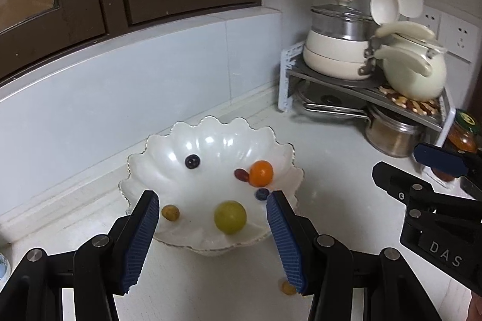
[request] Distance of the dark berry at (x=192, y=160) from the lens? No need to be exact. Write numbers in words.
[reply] Seventeen inches
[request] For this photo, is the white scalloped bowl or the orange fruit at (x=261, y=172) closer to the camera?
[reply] The orange fruit
